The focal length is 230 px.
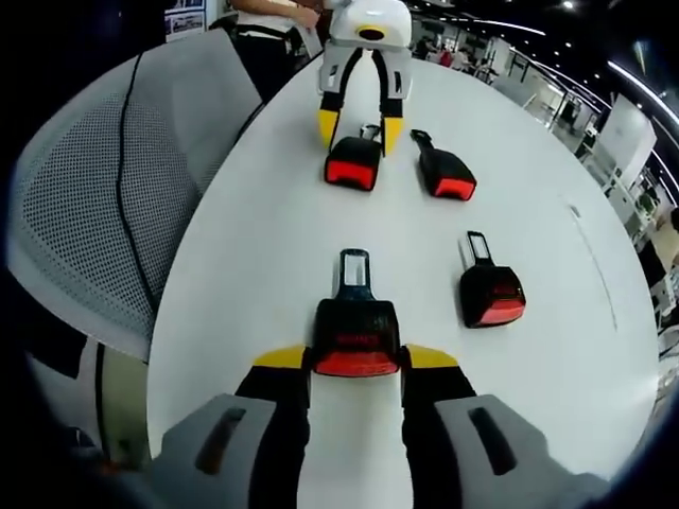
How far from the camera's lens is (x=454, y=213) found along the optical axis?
0.226m

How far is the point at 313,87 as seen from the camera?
0.450 meters

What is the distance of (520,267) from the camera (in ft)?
0.639

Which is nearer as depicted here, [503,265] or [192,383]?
[192,383]

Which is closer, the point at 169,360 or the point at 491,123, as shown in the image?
the point at 169,360

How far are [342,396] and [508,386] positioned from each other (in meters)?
0.139

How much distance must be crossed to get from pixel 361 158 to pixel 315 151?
0.095m

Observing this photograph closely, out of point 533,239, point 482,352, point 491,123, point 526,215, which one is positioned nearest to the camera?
point 482,352

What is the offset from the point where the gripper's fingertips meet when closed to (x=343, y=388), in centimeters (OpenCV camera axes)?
(-0.6, 2.5, 0.1)

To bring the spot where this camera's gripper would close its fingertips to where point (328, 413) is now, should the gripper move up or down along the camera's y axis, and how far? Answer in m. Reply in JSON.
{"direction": "down", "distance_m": 0.039}

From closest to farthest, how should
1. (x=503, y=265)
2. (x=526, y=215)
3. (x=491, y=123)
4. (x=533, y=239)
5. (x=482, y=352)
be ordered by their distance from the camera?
(x=482, y=352)
(x=503, y=265)
(x=533, y=239)
(x=526, y=215)
(x=491, y=123)

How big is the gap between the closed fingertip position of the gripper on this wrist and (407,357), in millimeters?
39

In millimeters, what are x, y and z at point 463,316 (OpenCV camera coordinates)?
(95, 51, 161)

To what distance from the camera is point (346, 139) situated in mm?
222

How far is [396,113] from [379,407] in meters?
0.267

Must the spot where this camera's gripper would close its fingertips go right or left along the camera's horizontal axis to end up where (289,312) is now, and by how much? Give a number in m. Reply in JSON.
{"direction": "left", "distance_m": 0.045}

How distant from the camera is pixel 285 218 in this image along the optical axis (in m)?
0.199

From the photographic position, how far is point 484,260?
18.5 cm

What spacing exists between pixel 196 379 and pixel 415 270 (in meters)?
0.190

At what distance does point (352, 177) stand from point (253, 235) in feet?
0.357

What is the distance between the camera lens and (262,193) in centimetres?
21.5

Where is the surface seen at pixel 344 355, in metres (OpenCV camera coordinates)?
(-0.001, 0.055, 0.112)

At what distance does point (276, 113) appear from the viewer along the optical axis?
13.32 inches

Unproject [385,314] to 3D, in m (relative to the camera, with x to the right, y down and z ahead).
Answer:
(0.023, 0.036, 0.128)

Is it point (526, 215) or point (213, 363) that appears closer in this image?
point (213, 363)

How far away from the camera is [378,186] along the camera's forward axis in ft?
0.777

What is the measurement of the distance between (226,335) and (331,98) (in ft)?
0.794
